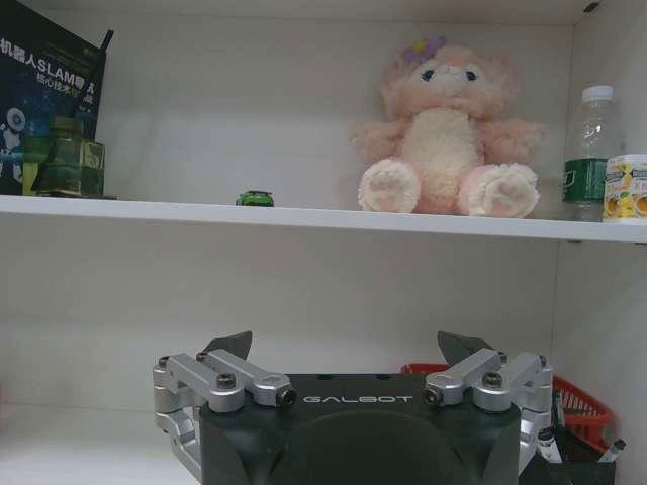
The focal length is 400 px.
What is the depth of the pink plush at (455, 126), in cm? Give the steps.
Real size ≈ 21.1 cm
Opposite edges: (377, 123), (543, 130)
Size in pixels = √((543 - 377)² + (130 - 123)²) = 166 px
Depth = focal length × real size / size in pixels = 400 × 21.1 / 166 = 50.8 cm
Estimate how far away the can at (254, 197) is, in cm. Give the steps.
Real size ≈ 4.0 cm
Opposite edges: (239, 197), (272, 199)
Size in pixels = √((272 - 239)² + (199 - 197)²) = 33 px
Depth = focal length × real size / size in pixels = 400 × 4.0 / 33 = 48.5 cm
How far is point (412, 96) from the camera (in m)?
0.543
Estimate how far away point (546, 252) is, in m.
0.640
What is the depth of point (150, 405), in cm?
68.3
